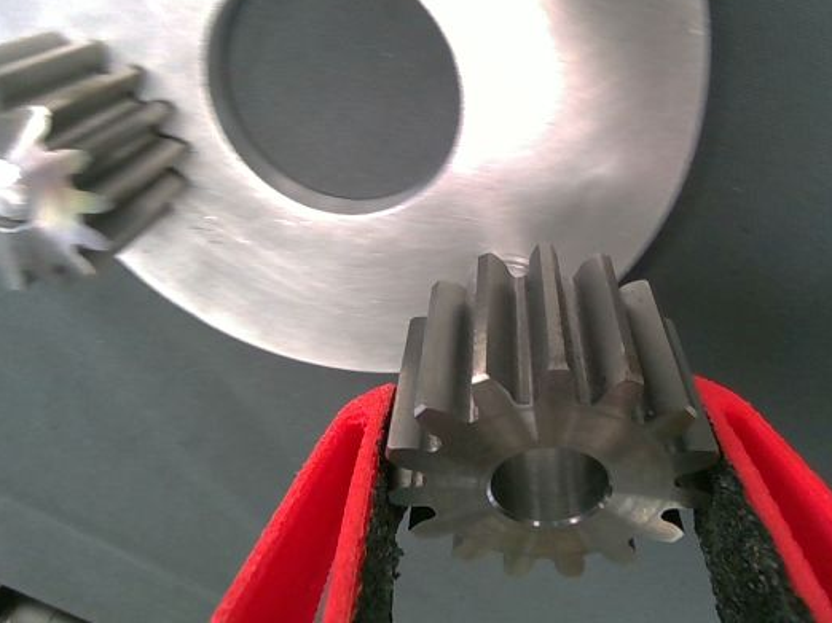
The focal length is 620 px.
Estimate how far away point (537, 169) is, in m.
0.118
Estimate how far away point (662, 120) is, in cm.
11.1
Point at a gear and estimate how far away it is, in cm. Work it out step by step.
Pixel: (550, 432)
Endpoints: (399, 385), (714, 444)
Span in the image = √((714 - 399)² + (444 - 385)²) = 320 px
Real span ≈ 4.1 cm
Distance from the camera = focal length · real span / span in the image = 620 · 4.1 / 320 = 7.9 cm
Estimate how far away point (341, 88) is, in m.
0.119
